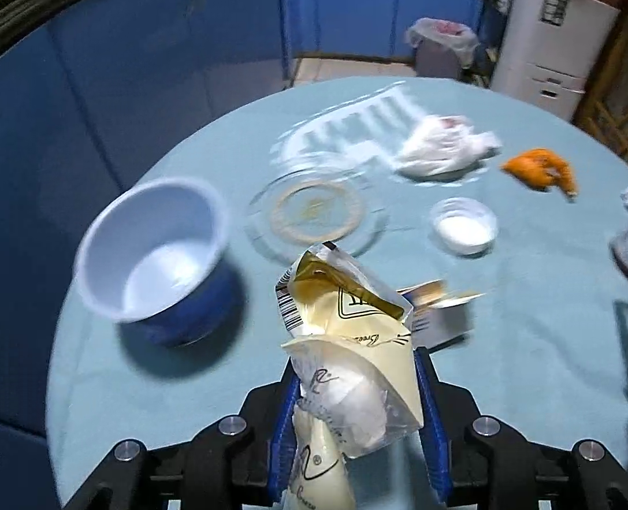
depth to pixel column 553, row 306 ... 18.3 cm
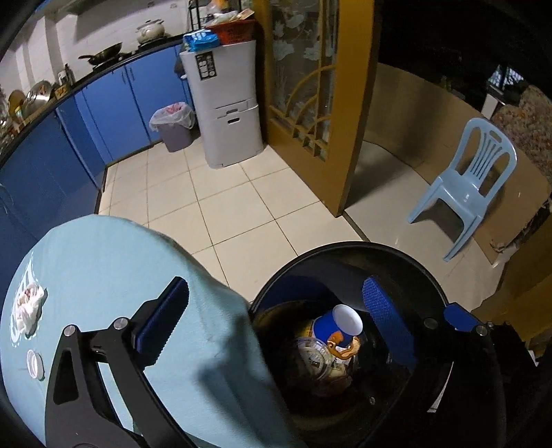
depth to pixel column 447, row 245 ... 78.1 cm
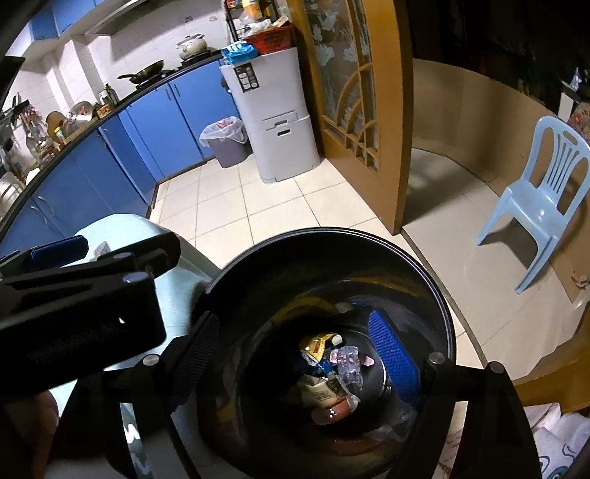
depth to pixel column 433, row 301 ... 14.9 cm
